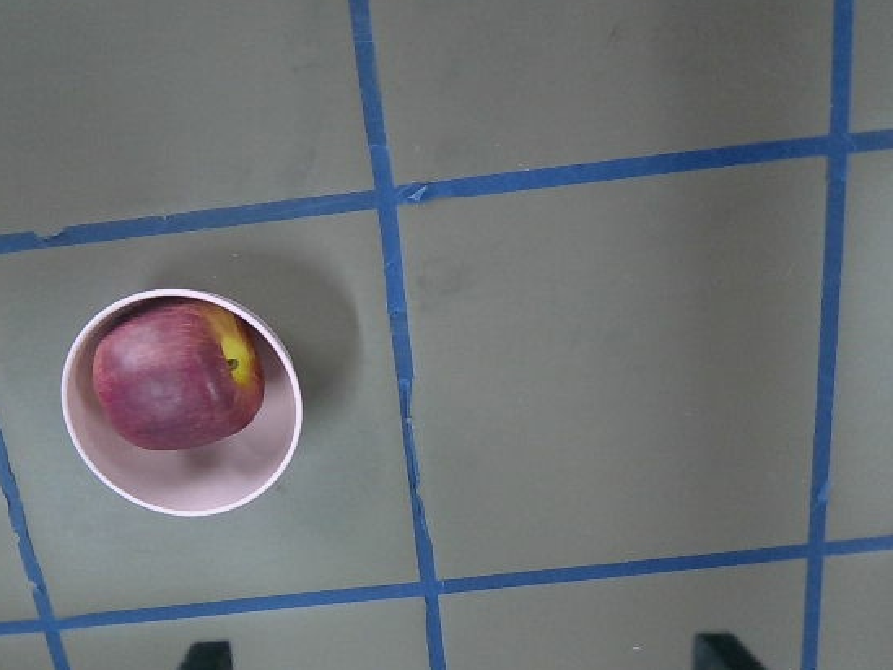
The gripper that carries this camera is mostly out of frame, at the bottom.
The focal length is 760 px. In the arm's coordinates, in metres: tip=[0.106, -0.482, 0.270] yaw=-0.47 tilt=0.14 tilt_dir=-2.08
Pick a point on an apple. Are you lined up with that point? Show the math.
Apple: pixel (176, 368)
Spot straight below the gripper: (428, 370)
Offset right in the image ≈ -0.119 m
Offset up in the image ≈ 0.020 m
Image right, in the arm's axes = (cos(yaw), sin(yaw)) = (cos(-0.47), sin(-0.47)) = (0.892, -0.453)
Image up, in the arm's axes = (-sin(yaw), cos(yaw)) = (0.453, 0.892)
Move = offset right × image right + offset up × image up = -0.119 × (0.892, -0.453) + 0.020 × (0.453, 0.892) = (-0.097, 0.072) m
Target = tip + move = (0.106, -0.482) + (-0.097, 0.072) = (0.009, -0.410) m
Length of the move = √((-0.097)² + 0.072²) = 0.121 m
Lined up (within 0.02 m)? 0.121 ≥ 0.02, so no
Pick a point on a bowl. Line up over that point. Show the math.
Bowl: pixel (209, 478)
Spot straight below the gripper: (428, 370)
Offset right in the image ≈ -0.121 m
Offset up in the image ≈ -0.051 m
Image right, in the arm's axes = (cos(yaw), sin(yaw)) = (cos(-0.47), sin(-0.47)) = (0.892, -0.453)
Image up, in the arm's axes = (-sin(yaw), cos(yaw)) = (0.453, 0.892)
Move = offset right × image right + offset up × image up = -0.121 × (0.892, -0.453) + (-0.051) × (0.453, 0.892) = (-0.131, 0.009) m
Target = tip + move = (0.106, -0.482) + (-0.131, 0.009) = (-0.025, -0.473) m
Length of the move = √((-0.131)² + 0.009²) = 0.131 m
Already lined up (within 0.02 m)? 0.131 ≥ 0.02, so no
